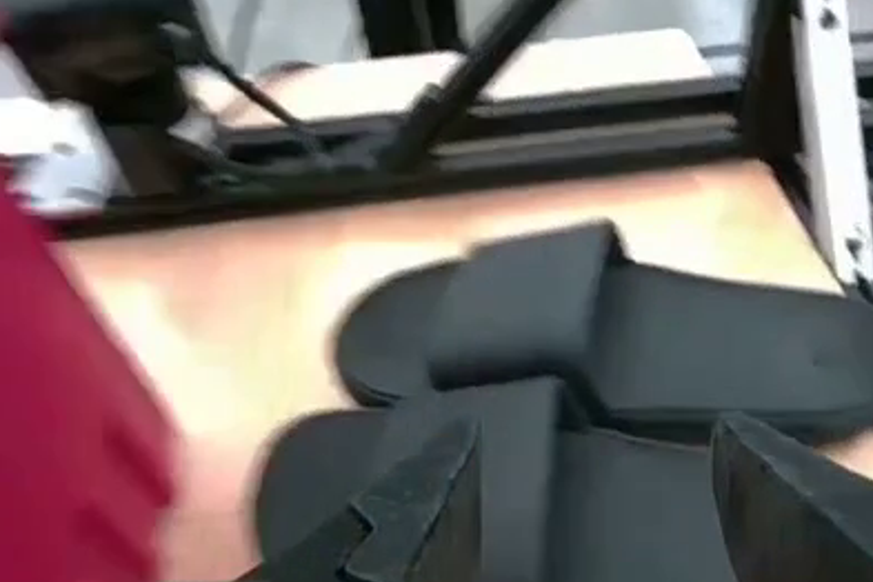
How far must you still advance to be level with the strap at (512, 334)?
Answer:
17.2 cm
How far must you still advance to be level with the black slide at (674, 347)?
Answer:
18.4 cm
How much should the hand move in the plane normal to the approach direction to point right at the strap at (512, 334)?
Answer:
2.0 cm to the left, 5.1 cm down
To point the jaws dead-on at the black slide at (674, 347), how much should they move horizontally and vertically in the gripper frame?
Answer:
4.8 cm to the right, 6.2 cm down
